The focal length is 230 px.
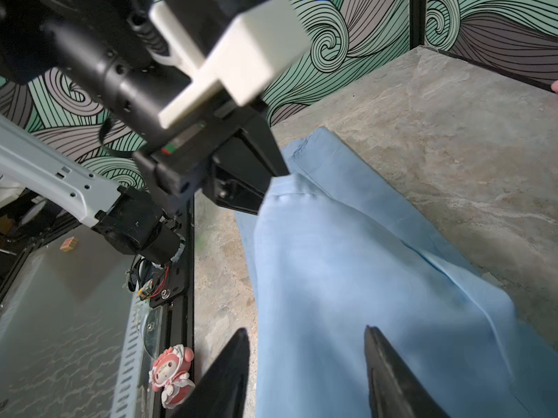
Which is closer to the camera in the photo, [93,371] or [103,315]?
[93,371]

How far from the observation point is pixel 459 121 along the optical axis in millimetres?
402

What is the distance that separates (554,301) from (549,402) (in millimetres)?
97

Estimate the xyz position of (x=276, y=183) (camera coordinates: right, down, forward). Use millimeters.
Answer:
(-1, -15, 146)

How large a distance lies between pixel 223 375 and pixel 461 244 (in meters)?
0.335

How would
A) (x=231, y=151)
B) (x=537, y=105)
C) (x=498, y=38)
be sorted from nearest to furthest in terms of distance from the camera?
1. (x=231, y=151)
2. (x=537, y=105)
3. (x=498, y=38)

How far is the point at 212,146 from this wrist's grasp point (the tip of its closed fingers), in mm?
108

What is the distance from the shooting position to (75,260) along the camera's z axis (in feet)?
2.127

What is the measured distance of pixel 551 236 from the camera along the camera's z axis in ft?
0.806

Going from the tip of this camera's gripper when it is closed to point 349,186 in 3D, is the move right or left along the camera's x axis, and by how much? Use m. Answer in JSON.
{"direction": "right", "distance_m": 0.119}

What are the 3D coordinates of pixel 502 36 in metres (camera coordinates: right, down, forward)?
(0.464, -0.336, 0.431)

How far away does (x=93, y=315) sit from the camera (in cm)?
49.8

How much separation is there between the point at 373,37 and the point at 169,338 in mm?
810

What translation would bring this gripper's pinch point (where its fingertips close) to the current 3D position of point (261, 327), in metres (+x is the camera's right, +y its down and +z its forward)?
(-0.019, 0.013, 0.041)

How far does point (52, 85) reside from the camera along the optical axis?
21.94 inches

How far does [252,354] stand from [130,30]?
0.336 metres

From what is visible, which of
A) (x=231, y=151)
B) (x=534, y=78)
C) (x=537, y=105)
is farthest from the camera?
(x=534, y=78)

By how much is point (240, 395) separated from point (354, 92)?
658 mm

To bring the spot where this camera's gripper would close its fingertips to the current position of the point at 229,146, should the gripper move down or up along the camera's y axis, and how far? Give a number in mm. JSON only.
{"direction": "up", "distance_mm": 85}

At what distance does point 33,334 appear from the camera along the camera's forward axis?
0.540 m

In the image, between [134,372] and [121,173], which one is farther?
[121,173]

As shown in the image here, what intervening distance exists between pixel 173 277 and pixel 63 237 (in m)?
0.521

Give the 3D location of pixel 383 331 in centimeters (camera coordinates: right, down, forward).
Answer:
(5.5, 6.0, 11.8)

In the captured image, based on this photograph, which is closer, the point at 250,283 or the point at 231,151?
the point at 231,151

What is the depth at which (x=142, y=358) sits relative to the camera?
391 millimetres

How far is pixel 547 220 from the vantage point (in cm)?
25.6

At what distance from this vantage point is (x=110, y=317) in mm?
476
